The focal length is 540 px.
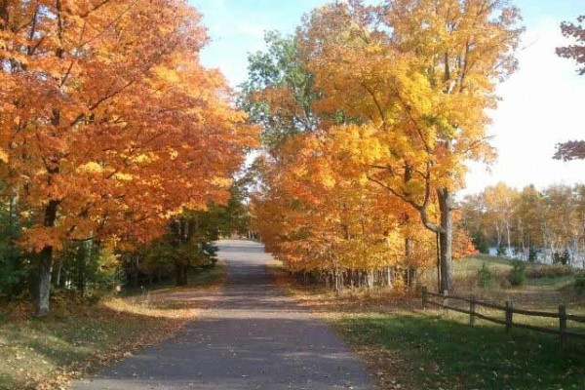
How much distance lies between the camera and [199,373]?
10.0 m

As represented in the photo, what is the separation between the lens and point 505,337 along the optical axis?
12.5 meters

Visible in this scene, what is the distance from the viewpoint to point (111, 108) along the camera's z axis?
13.9 m

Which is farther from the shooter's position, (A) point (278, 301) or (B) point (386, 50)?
(A) point (278, 301)

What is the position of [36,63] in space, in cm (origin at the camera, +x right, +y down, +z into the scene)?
(-586, -300, 1244)

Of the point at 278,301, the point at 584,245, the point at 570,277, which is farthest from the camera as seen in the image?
the point at 584,245

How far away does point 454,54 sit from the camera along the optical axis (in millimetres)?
21047

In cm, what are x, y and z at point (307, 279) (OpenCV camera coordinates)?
(116, 649, 4184)

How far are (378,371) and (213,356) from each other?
3752 mm

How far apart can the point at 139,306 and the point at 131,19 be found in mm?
12290

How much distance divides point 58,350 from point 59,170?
4830 mm

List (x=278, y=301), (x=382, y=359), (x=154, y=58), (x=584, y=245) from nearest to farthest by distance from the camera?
(x=382, y=359) < (x=154, y=58) < (x=278, y=301) < (x=584, y=245)

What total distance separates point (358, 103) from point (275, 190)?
49.0 feet

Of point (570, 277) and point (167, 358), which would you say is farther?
point (570, 277)

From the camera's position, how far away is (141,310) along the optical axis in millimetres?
20859

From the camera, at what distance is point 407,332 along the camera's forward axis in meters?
14.6

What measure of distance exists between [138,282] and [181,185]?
34729 mm

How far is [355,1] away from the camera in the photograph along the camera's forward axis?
909 inches

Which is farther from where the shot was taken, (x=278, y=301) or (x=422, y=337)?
(x=278, y=301)

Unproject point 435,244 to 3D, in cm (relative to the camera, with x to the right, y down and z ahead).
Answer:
(695, 240, 2645)

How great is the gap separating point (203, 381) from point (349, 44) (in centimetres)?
1739

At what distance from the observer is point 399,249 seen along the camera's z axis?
26547 millimetres

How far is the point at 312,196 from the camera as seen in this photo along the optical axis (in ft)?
85.5
